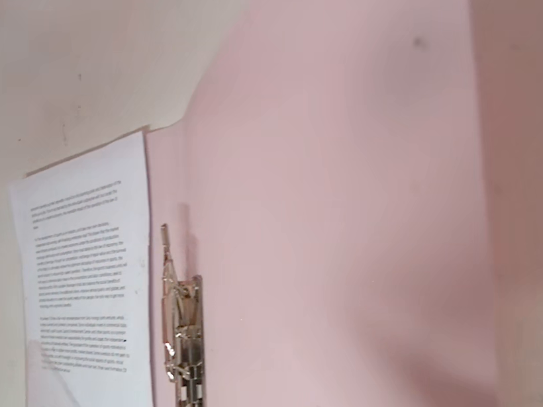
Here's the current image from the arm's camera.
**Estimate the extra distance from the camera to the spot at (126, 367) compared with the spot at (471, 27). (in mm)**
It's 128 mm farther away.

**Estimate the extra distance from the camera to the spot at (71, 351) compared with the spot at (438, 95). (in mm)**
It's 177 mm farther away.

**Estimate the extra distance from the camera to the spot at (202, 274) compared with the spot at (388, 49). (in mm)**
It's 62 mm farther away.

